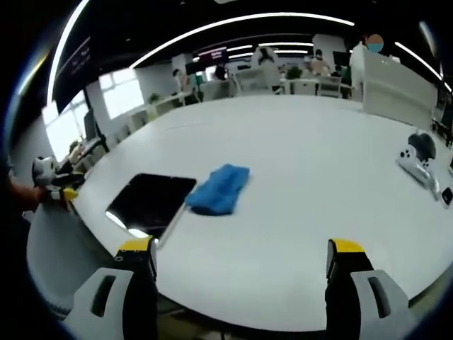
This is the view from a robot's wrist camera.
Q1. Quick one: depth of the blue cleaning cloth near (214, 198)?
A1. 22.6 centimetres

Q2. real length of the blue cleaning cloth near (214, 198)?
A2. 11.9 centimetres

